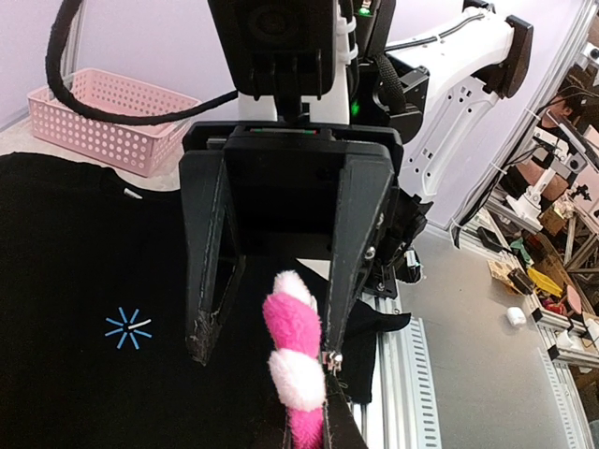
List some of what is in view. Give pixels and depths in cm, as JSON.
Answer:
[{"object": "brooch", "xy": [292, 346], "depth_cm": 7.3}, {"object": "small metal clasp", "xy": [329, 358], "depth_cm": 9.4}]

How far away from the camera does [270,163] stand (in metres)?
0.130

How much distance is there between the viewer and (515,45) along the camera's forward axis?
29.3 centimetres

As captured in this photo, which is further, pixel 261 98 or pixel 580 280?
pixel 580 280

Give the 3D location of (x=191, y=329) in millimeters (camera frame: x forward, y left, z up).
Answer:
(102, 36, -35)

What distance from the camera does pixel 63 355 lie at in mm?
249

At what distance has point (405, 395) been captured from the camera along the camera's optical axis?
37.2cm

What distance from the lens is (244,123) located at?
14.5 cm

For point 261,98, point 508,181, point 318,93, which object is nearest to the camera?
point 318,93

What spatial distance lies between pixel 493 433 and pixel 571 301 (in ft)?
8.074

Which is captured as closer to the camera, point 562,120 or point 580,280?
point 562,120

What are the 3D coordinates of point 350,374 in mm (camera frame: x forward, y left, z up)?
(370, -60, -181)

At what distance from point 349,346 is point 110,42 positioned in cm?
76.6

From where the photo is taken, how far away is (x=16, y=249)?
29.9cm

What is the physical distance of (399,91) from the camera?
8.10 inches

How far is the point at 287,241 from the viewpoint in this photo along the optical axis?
0.156 metres

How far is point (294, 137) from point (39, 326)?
1.065 ft

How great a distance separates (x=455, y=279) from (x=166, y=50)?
76.8 cm
